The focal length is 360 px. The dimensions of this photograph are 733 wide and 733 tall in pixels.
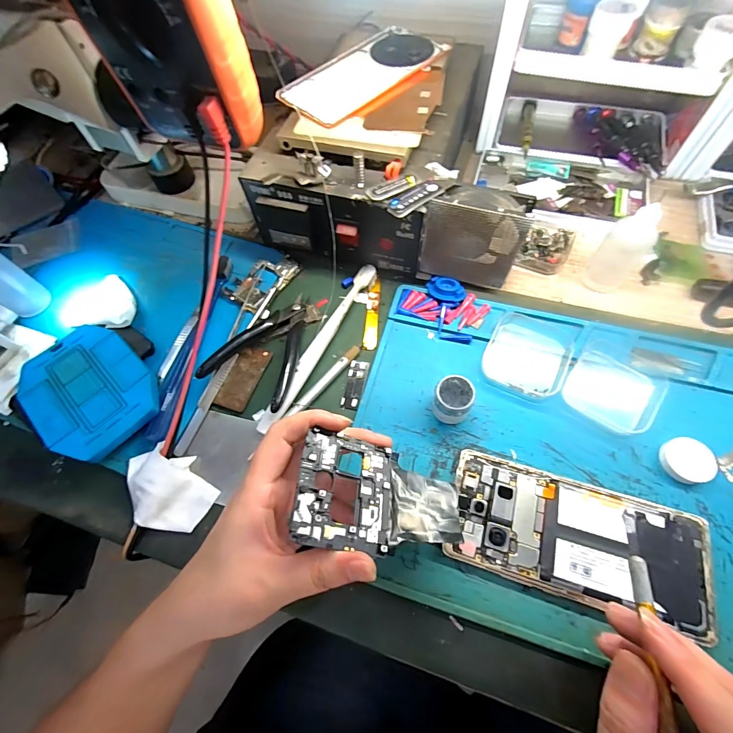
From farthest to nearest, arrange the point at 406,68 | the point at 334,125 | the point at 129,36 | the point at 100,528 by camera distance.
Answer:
1. the point at 406,68
2. the point at 334,125
3. the point at 100,528
4. the point at 129,36

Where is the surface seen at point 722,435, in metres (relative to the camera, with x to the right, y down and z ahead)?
(0.268, 0.052, 0.272)

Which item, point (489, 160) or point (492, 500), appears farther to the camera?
point (489, 160)

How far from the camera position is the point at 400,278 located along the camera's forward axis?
359mm

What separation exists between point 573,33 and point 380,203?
0.960 ft

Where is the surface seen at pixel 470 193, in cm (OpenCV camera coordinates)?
(8.2, -13.5, 28.3)

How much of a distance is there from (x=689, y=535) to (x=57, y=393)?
474mm

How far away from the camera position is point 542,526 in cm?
24.7

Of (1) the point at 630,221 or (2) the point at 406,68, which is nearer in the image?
(1) the point at 630,221

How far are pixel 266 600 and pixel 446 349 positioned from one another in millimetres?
225

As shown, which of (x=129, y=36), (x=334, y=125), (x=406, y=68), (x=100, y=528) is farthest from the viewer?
(x=406, y=68)

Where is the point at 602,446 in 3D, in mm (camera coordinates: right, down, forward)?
(179, 61, 274)

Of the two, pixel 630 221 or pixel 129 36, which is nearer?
pixel 129 36

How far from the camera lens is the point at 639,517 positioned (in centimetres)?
24.3

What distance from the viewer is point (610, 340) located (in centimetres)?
30.6

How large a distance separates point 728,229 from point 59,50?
0.590 meters

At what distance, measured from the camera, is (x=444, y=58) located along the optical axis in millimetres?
334

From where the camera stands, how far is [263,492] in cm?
20.9

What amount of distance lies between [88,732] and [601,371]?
44.1 centimetres

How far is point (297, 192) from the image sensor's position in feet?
0.997

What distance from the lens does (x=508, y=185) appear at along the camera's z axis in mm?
402

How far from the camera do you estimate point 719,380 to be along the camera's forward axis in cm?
28.6

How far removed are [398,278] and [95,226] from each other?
0.348 m
